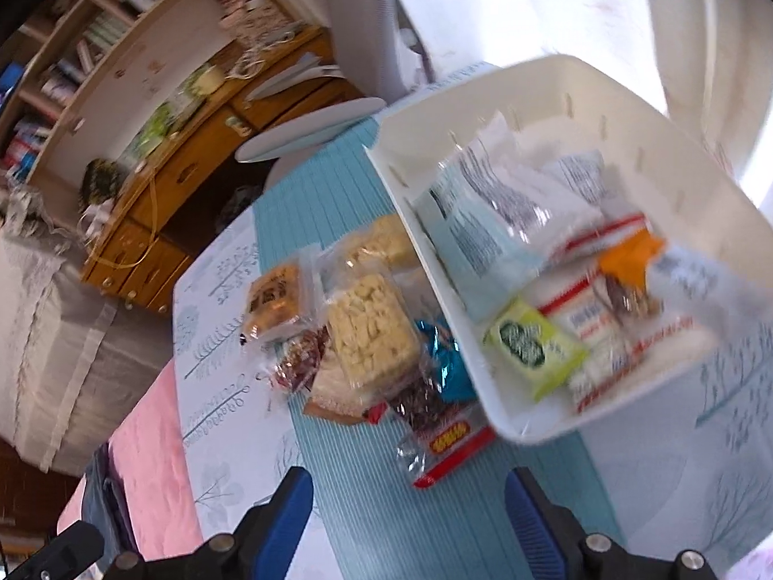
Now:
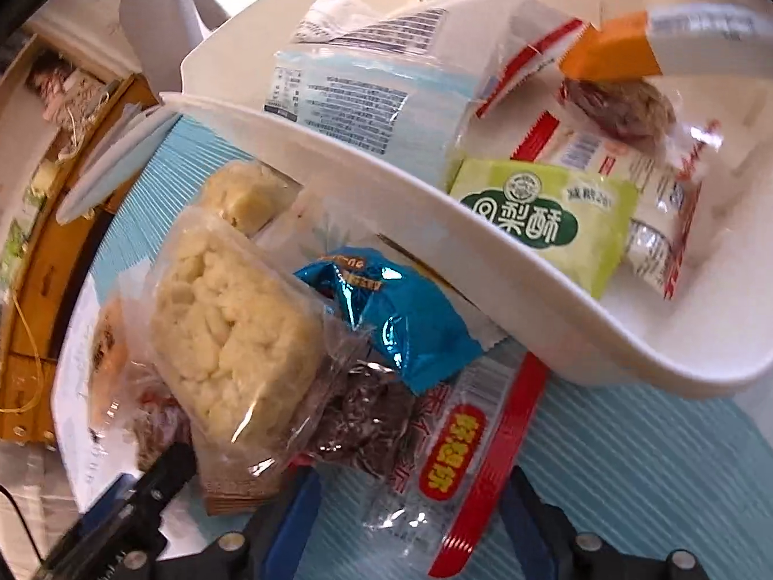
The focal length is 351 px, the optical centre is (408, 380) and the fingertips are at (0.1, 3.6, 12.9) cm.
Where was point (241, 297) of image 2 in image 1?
[389, 324]
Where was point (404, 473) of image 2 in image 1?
[425, 435]
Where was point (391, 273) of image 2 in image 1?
[457, 346]
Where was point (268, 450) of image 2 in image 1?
[371, 395]
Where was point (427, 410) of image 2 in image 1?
[448, 414]
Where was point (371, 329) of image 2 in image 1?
[439, 365]
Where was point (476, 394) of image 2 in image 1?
[471, 417]
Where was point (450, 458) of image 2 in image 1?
[447, 439]
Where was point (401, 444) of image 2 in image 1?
[431, 423]
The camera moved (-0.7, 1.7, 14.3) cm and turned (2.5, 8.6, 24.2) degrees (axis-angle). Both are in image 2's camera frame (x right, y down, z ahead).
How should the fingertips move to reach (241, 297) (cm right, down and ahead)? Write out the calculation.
Match in image 1: (389, 324)
Lens distortion: too large to triangulate
Depth by eye ~ 11.0 cm
Right of the camera ~ -5.8 cm
Down from the camera ~ -2.9 cm
From the fingertips = (right, down, depth) - fingertips = (-5.8, -2.9, 11.0) - (0.1, 3.6, 12.9) = (-5.9, -6.5, -1.9) cm
Between the fingers? no
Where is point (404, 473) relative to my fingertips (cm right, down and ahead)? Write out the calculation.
Match in image 1: (425, 435)
Lens distortion: too large to triangulate
Depth by eye ~ 11.7 cm
Right of the camera = (x - centre x) * depth / focal length = (404 - 408) * 11.7 / 351 = -0.1 cm
Down from the camera = (y - centre y) * depth / focal length = (473 - 380) * 11.7 / 351 = 3.1 cm
From the fingertips = (right, down, depth) - fingertips = (-0.1, 3.1, 11.7) - (0.1, 3.6, 12.9) = (-0.2, -0.5, -1.2) cm
Between the fingers? yes
